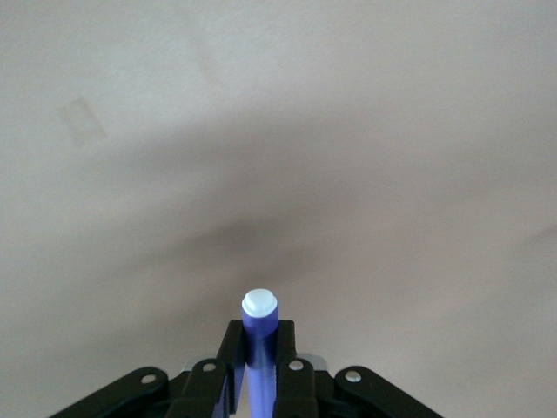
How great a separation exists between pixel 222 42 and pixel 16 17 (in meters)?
0.125

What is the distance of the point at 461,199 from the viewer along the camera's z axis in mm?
306

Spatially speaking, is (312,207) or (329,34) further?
(312,207)

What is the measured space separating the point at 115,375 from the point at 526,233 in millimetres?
414

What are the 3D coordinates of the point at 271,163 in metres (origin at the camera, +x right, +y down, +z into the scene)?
(-0.007, -0.039, 0.266)

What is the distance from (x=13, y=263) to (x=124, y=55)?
179 mm

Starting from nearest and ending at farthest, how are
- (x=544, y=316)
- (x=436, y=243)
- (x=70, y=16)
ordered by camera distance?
(x=70, y=16)
(x=436, y=243)
(x=544, y=316)

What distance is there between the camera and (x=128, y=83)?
0.230m

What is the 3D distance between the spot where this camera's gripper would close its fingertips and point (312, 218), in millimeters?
140

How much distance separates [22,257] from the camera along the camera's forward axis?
0.256 m

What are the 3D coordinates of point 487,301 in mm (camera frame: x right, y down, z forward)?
(217, 93, 351)

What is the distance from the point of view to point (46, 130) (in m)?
0.231

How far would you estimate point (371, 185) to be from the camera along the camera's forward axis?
286mm

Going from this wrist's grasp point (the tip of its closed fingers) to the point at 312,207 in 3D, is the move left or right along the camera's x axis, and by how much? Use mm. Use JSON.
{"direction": "right", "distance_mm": 36}

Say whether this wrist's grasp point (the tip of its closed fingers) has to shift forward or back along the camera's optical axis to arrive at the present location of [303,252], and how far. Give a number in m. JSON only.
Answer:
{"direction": "forward", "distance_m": 0.131}

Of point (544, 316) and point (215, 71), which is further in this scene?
point (544, 316)

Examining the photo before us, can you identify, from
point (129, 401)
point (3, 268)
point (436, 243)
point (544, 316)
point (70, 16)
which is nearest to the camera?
point (129, 401)

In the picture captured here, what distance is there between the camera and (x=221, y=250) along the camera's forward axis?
0.283m

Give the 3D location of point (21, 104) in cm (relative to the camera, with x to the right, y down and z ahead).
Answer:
(-17.4, -7.2, 22.4)

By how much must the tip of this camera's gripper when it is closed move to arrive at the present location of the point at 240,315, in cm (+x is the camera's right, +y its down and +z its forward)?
(-2.7, 3.1, 14.2)

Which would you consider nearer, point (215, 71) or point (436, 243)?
point (215, 71)

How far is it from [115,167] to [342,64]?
18.5cm

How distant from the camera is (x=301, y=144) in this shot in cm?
26.5

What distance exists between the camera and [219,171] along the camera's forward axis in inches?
10.27

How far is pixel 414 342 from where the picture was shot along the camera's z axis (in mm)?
352

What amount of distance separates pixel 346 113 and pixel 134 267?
21.0cm

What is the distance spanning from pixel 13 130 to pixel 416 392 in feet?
1.469
